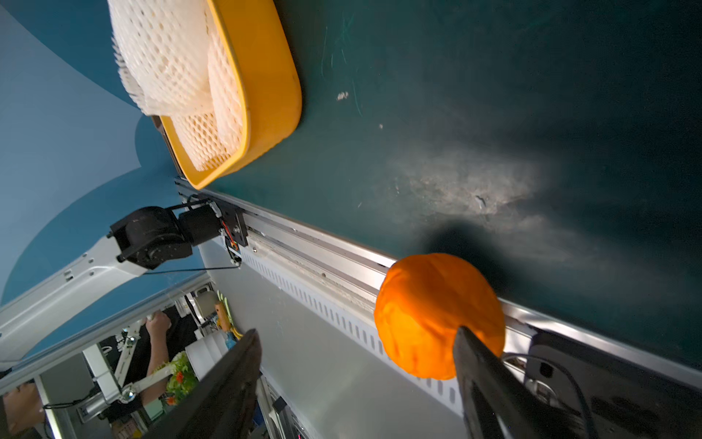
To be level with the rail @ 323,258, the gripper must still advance 176 millimeters.
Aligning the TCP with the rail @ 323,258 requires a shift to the left.
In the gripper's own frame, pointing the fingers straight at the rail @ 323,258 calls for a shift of 36 millimeters left and 97 millimeters down.
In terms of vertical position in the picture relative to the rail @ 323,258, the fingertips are further down.
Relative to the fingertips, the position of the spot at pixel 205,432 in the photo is lower.
